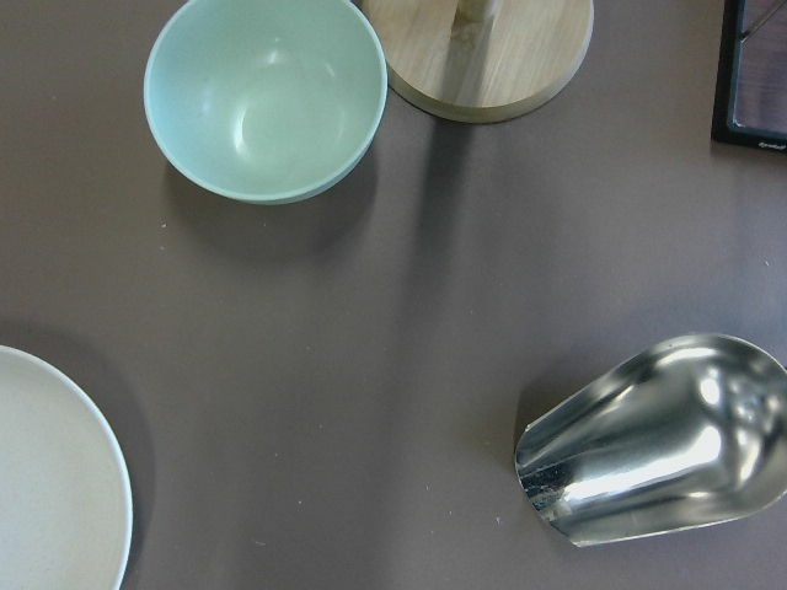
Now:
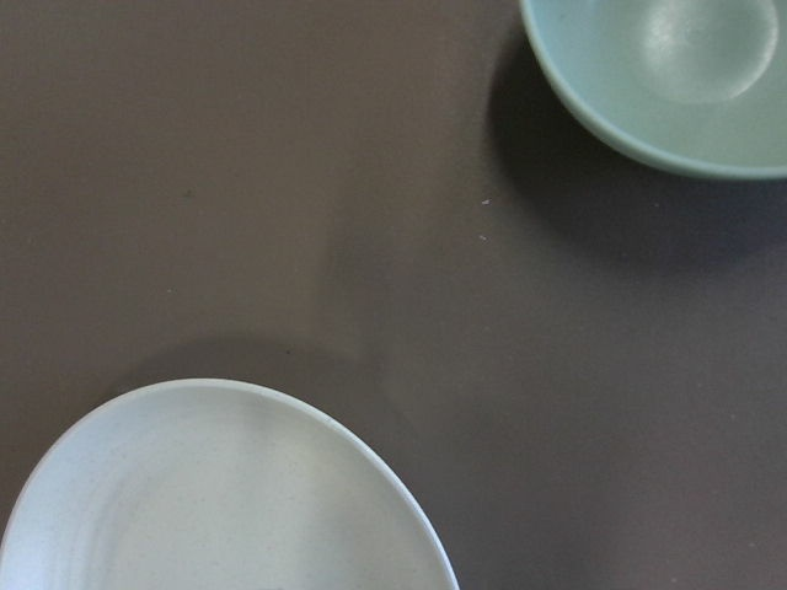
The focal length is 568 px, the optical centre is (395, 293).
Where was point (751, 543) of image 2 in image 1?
[321, 425]
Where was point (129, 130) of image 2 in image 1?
out of view
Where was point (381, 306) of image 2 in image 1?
[95, 295]
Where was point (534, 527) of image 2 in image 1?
[192, 431]
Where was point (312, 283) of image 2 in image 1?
[48, 282]
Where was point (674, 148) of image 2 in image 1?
[259, 191]
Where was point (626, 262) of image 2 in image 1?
[248, 260]
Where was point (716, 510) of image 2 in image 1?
[301, 407]
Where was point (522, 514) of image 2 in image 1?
[184, 424]
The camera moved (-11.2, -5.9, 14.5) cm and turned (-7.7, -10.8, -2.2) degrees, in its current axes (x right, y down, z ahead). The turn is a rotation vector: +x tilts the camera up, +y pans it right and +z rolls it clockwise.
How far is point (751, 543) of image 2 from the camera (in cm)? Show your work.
In image 1: (321, 425)
Lens distortion: small
With the camera's turn undone = (321, 425) rotated by (7.7, 10.8, 2.2) degrees = (426, 345)
Shift in x = 426 - 751 = -325 px
Pixels from centre = 426 - 395 = 31 px
Depth = (focal length × move right - pixels from centre × move ahead) / shift = (568 × (-11.2) - 31 × 14.5) / (-325) = (-6361.6 - 449.5) / (-325) = -6811.1 / (-325) = 21.0 cm
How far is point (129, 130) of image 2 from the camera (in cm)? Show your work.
In image 1: out of view, so can't triangulate
Depth by eye ≈ 26.2 cm
